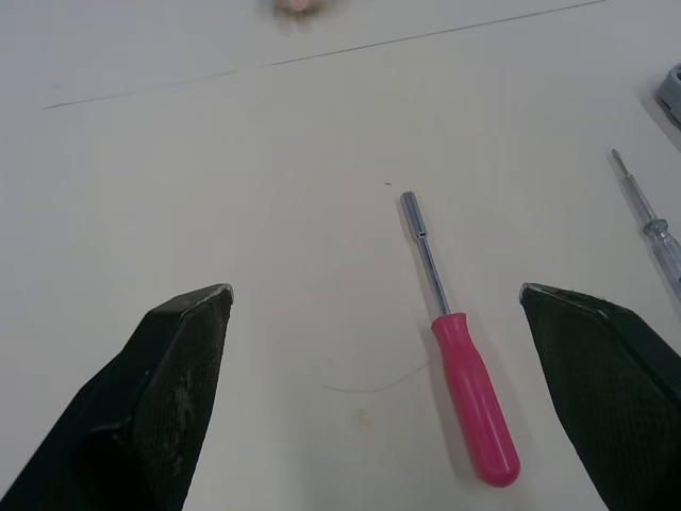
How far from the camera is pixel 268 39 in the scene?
35.5 centimetres

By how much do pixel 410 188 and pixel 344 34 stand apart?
0.168 metres

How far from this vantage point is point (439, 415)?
0.220 metres

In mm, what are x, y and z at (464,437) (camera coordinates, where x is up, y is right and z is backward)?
(-93, 63, -216)

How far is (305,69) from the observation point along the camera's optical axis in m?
0.340

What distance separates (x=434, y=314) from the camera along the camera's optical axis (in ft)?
0.808

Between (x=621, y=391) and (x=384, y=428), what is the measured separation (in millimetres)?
165

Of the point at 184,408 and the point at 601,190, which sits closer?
the point at 184,408

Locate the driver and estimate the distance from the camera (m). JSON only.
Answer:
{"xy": [460, 367], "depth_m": 0.215}

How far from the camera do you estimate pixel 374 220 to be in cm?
27.4

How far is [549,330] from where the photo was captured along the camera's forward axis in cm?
9.0

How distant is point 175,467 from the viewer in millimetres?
67

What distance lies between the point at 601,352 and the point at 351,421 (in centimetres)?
16.4

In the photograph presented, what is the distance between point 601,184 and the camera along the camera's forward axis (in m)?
0.289

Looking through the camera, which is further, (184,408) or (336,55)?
(336,55)

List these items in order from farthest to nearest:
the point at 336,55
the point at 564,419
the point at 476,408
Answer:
the point at 336,55 → the point at 476,408 → the point at 564,419

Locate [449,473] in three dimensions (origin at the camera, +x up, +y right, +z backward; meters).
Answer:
(-0.108, 0.053, -0.208)
